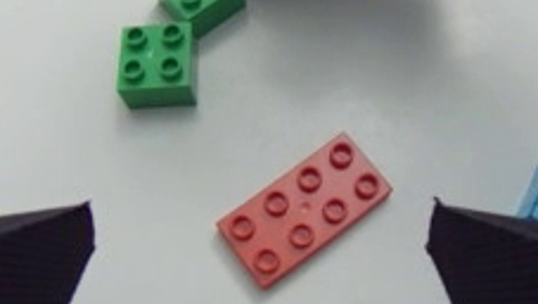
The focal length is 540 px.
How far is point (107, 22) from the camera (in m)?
0.257
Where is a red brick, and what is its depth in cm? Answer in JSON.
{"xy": [302, 207], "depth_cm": 20.0}
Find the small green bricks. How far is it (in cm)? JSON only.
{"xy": [176, 36], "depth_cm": 22.4}
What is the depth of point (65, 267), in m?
0.096
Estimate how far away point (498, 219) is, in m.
0.091
